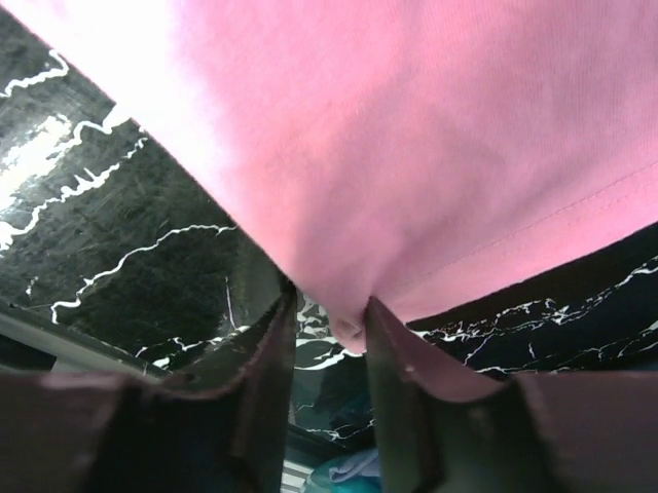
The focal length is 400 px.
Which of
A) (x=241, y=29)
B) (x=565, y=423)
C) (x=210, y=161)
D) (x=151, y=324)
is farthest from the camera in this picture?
(x=151, y=324)

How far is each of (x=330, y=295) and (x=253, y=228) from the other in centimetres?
3.6

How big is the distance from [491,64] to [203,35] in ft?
0.201

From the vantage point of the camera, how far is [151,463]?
0.124 feet

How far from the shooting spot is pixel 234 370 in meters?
0.078

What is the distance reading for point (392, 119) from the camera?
96mm

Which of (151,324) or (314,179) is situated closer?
(314,179)

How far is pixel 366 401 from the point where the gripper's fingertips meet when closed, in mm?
97

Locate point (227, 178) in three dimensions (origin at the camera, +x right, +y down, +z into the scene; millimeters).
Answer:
(-26, -18, 100)

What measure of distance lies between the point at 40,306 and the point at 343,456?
0.660 ft

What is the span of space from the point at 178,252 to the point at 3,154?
0.166 feet

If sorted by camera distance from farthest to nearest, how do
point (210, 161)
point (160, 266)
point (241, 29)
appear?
point (160, 266) > point (210, 161) > point (241, 29)

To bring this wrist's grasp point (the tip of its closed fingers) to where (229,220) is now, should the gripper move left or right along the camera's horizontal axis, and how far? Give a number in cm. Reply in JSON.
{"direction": "left", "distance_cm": 2.9}

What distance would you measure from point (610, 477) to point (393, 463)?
0.044m

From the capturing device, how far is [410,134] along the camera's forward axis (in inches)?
3.91

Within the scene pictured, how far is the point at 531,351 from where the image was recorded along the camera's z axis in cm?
19.0

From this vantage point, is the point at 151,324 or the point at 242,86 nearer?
the point at 242,86

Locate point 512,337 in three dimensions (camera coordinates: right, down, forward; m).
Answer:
(0.081, 0.039, 0.180)

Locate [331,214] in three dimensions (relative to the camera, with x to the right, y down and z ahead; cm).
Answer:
(0.0, -1.0, 10.8)

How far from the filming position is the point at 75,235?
4.80 inches

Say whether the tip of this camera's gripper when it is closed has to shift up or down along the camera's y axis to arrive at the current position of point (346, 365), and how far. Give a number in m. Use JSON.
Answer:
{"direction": "down", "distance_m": 0.035}

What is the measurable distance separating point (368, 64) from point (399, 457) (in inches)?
2.93

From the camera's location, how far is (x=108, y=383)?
3.3 centimetres

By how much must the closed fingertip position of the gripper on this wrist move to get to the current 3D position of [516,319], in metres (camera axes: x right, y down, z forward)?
(0.079, 0.010, 0.020)

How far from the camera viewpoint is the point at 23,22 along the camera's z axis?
76mm

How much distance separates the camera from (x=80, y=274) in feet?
0.440

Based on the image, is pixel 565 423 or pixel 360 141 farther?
pixel 360 141
